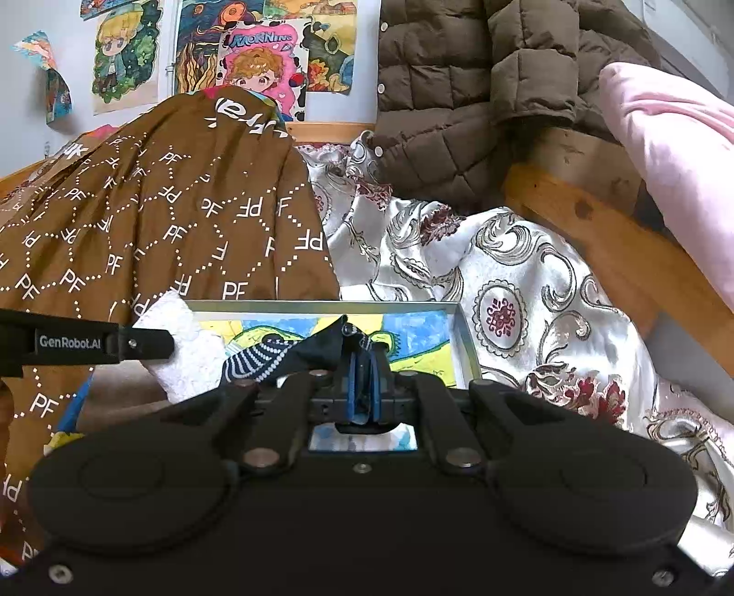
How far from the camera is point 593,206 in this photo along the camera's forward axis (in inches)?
11.24

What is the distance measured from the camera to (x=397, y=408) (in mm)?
98

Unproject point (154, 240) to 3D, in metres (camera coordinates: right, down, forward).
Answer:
(-0.267, -0.065, 0.360)

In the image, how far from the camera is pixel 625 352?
198 millimetres

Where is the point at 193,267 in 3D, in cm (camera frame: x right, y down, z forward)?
(-19.6, -2.9, 34.2)

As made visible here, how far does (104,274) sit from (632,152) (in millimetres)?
561

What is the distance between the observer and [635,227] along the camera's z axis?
0.768ft

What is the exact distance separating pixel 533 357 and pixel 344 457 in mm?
249

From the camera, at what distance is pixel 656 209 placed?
0.218m

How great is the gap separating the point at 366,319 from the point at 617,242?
24.4 cm

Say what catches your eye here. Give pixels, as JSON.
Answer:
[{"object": "tray", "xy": [463, 339]}, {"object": "striped sock", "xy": [256, 361]}]

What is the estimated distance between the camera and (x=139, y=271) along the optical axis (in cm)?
34.3

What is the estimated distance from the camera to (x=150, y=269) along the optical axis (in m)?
0.345

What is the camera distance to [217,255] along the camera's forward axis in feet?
1.134

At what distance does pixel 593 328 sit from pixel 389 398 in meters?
0.220

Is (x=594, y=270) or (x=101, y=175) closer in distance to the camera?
(x=594, y=270)

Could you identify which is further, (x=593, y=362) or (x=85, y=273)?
(x=85, y=273)
